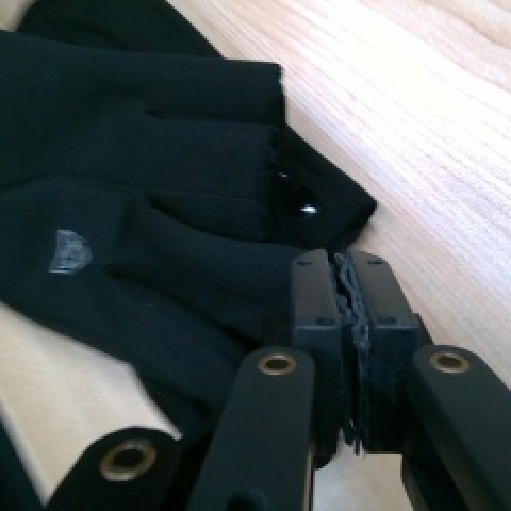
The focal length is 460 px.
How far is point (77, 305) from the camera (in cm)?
16.4
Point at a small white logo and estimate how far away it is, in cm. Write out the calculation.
Position in the image: (71, 260)
Opposite edges: (70, 231), (70, 273)
Apparent size = 273 − 231 = 42 px
Actual size ≈ 1.6 cm
Distance from the camera = focal length × actual size ÷ apparent size = 460 × 1.6 ÷ 42 = 17.5 cm
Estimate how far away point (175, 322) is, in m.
0.150
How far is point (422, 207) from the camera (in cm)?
15.9
